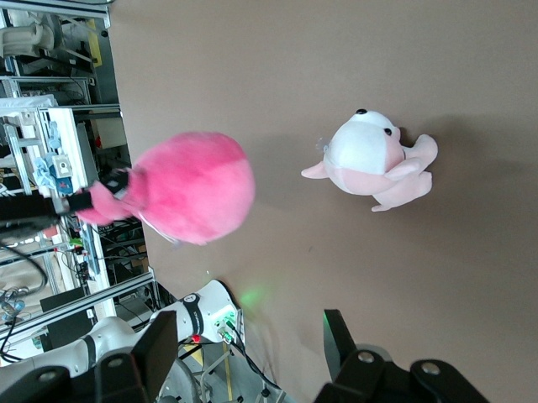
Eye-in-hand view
Using the camera on my hand, how far up or down is the pink toy seen at (366, 163) from where I point? Tell me briefly.
80mm up relative to the gripper axis.

What's the camera's distance to the pink toy seen at (366, 163)? Tell me briefly.
405mm or so.

Does the pink toy seen at (366, 163) sit on the left-hand side of the gripper in this picture?
no

